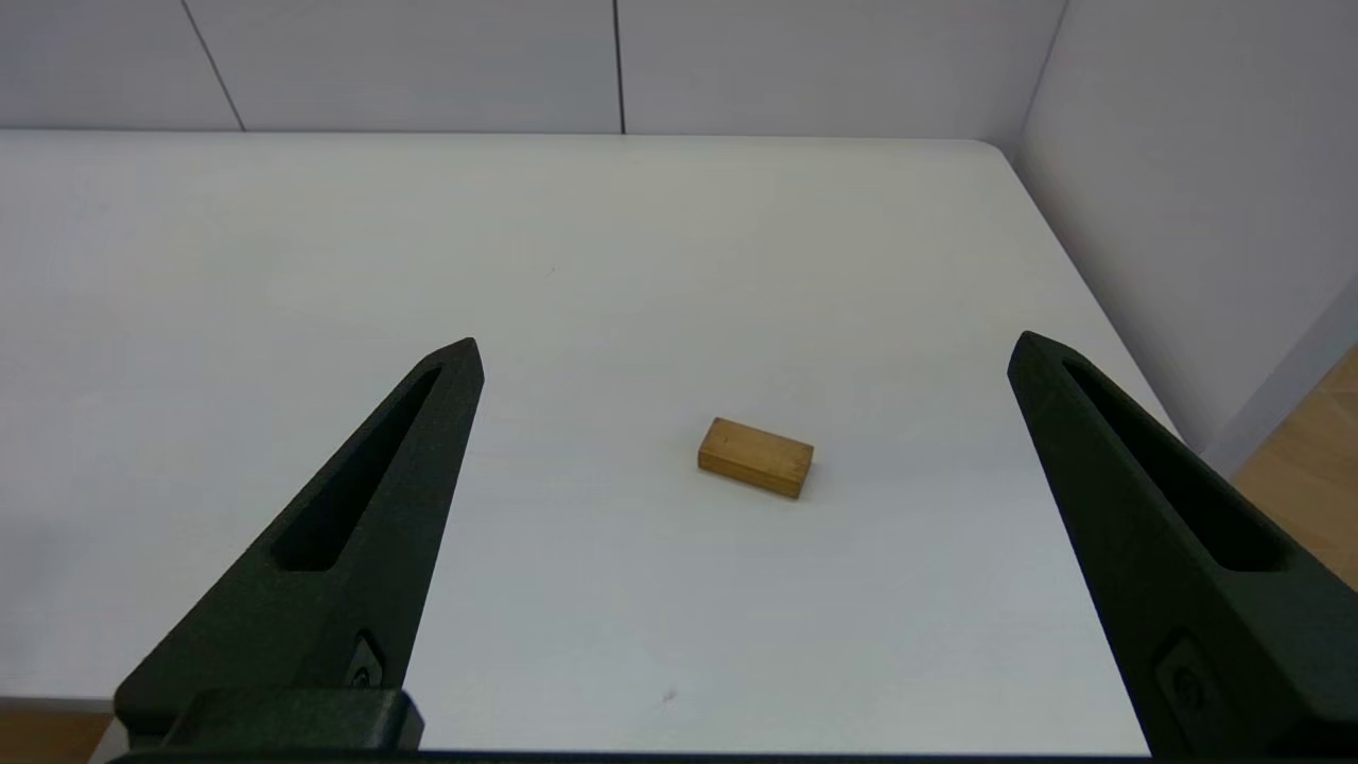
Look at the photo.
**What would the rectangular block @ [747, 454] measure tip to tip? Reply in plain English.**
Probably 5.6 centimeters.

